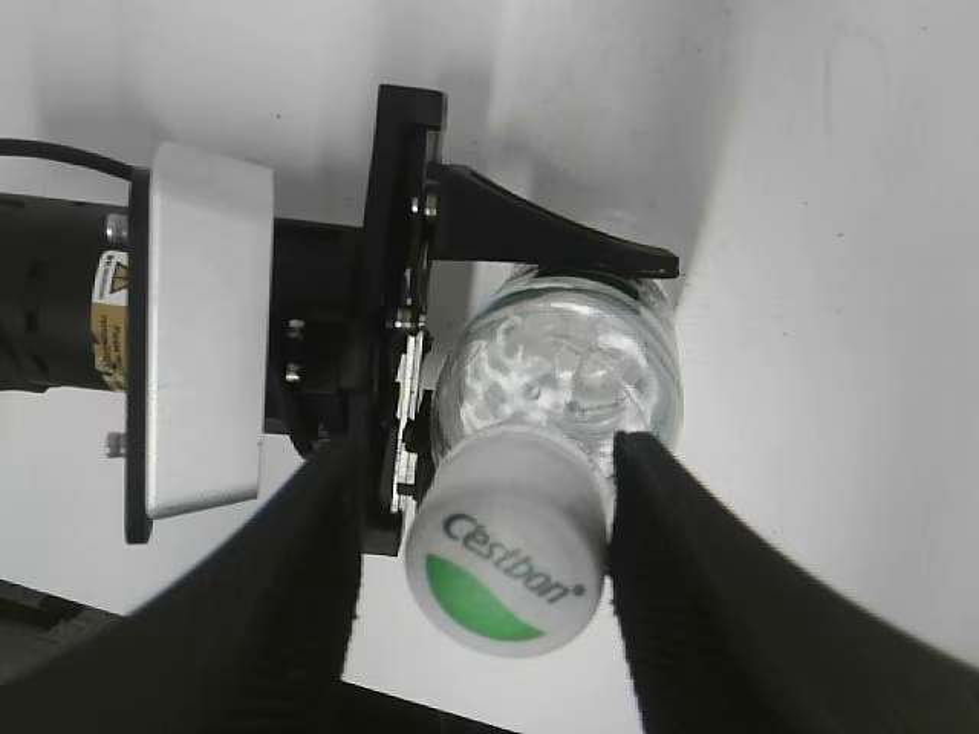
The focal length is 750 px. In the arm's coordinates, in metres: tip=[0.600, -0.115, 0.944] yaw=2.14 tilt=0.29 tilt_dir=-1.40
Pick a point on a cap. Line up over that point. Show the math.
Cap: pixel (502, 566)
Going straight down, the gripper lands at: (485, 496)
Gap right in the image ≈ 0.005 m
Gap up in the image ≈ -0.003 m
Image right, in the arm's axes = (cos(yaw), sin(yaw)) = (cos(2.14), sin(2.14)) = (-0.539, 0.842)
Image up, in the arm's axes = (-sin(yaw), cos(yaw)) = (-0.842, -0.539)
Move = gap right × image right + gap up × image up = 0.005 × (-0.539, 0.842) + (-0.003) × (-0.842, -0.539) = (0.000, 0.006) m
Target = tip + move = (0.600, -0.115) + (0.000, 0.006) = (0.600, -0.109) m
Length of the move = √(0.000² + 0.006²) = 0.006 m
Lined up before moving (within 0.02 m)? 0.006 < 0.02, so yes
